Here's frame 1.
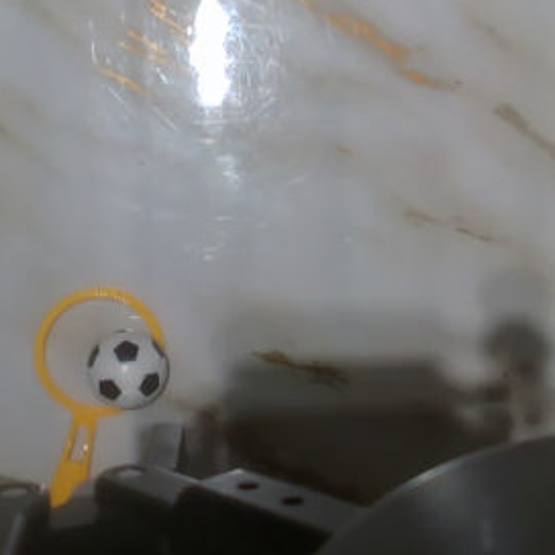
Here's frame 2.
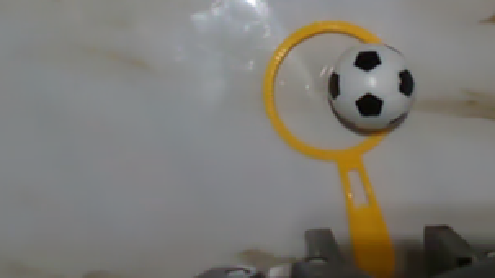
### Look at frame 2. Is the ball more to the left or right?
Right

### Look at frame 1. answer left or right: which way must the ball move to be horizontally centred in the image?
Right

